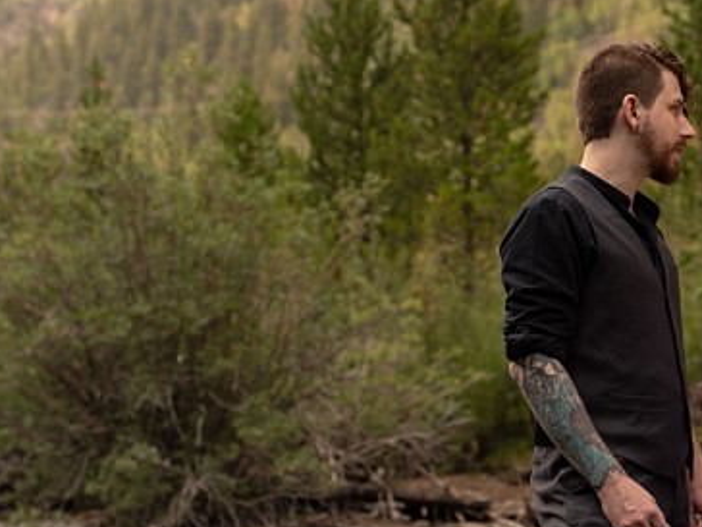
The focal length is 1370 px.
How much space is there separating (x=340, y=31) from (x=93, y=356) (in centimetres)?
2112

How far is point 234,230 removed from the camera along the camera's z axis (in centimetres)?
1123

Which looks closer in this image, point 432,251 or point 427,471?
point 427,471

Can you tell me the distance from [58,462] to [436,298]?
7.37 meters

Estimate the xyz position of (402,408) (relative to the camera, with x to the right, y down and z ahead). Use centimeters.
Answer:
(45, 127, 1203)

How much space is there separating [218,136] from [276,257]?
5.04 feet

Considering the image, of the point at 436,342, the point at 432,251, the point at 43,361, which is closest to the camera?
the point at 43,361

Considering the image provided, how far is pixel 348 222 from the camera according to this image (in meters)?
12.7

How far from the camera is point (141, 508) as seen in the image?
1054cm

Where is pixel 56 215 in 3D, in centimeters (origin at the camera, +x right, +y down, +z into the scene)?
(-236, -37, 1147)

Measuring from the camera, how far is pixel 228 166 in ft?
38.8

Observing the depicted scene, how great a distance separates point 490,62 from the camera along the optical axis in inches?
1150

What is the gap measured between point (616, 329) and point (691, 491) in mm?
606

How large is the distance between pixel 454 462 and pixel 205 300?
17.1ft

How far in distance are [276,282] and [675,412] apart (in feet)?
25.6

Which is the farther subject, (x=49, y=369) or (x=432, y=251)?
(x=432, y=251)

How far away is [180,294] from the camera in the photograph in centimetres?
1098

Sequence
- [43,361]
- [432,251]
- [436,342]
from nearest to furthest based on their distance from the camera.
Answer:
[43,361] → [436,342] → [432,251]

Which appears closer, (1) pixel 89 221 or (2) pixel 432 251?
(1) pixel 89 221

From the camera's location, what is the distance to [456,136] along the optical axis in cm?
2928

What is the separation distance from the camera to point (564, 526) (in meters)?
3.61

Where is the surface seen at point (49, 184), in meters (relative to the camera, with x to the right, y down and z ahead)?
(-2.48, -0.64, 11.81)

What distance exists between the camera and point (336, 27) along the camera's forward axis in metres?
31.2
